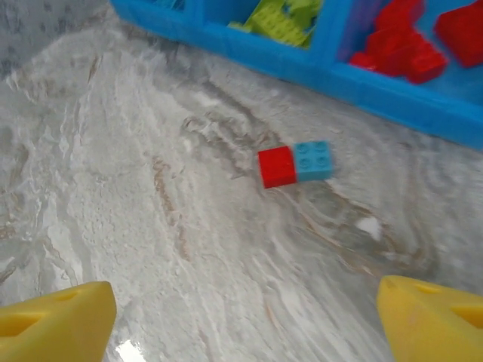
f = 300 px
Input: Find the gripper displacement, left-right and up-down in the camera view, that aligns it with the blue tray at x=443, y=107. (in millimetres)
Output: 159 millimeters to the right / 26 millimeters up
Input: What is the forward (approach-axis) distance from the jaw tips to the blue tray at x=443, y=107 (millimetres)?
Output: 164 millimeters
Input: For alignment with the red lego brick at x=275, y=161, would you move the gripper left or right?
Output: right
Input: Is the red lego brick at x=275, y=161 beyond where the jaws end up after a 370 millimeters advance along their pointing direction?
Output: no
